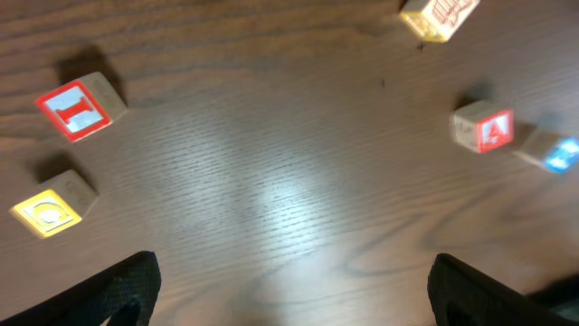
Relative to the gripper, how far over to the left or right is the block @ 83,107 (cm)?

Left by 12.2 centimeters

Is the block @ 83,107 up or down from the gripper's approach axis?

Up

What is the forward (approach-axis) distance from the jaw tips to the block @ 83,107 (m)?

Roughly 0.097 meters

